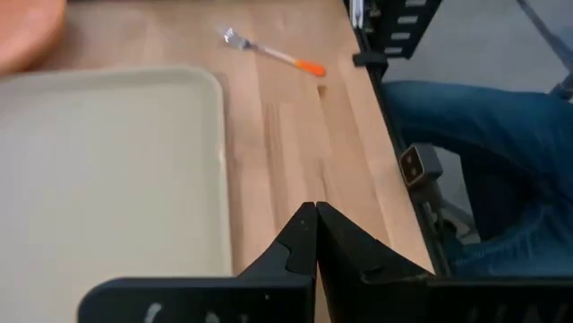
Prompt: Is the direct distance between the tray located at 114,207 and the gripper's fingertips at most 7.2 inches? (Y/N)
Response: N

Prompt: in the image, relative to the tray located at 114,207, is the orange handle located at 315,68 left or right?
Response: right

Prompt: If someone slid the tray located at 114,207 over to the orange handle located at 315,68, would it travel up or down in the frame?
Response: up

